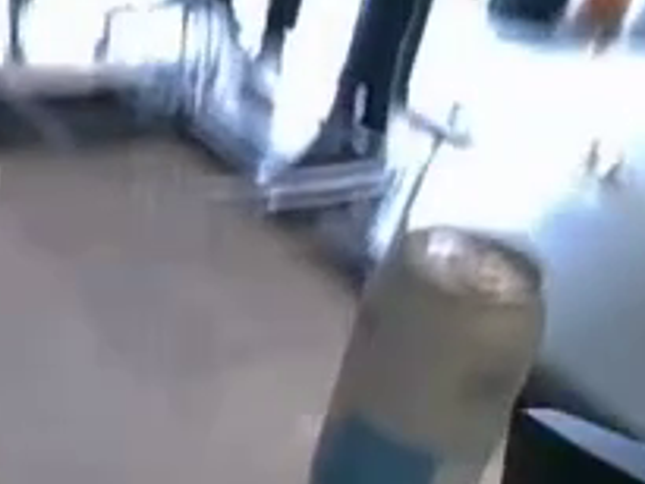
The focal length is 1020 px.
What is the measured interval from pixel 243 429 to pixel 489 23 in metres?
4.412

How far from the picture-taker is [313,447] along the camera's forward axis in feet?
1.599

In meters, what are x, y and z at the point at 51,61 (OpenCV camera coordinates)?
(-0.210, -0.142, 0.782)

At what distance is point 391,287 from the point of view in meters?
0.391

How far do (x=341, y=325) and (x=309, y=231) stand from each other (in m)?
0.115

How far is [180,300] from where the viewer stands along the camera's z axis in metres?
0.575

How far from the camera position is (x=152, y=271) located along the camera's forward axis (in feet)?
1.944

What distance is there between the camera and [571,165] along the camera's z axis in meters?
3.809

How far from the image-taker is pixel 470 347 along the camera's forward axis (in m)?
0.382

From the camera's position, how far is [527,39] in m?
4.855

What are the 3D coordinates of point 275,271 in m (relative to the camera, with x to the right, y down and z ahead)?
(-0.030, 0.018, 0.628)

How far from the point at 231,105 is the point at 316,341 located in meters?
0.272

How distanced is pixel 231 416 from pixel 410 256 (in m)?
0.145

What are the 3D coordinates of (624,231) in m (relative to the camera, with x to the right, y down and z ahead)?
(0.881, -0.030, 3.378)

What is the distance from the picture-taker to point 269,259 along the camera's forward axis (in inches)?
25.29

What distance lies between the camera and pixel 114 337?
52.4 cm
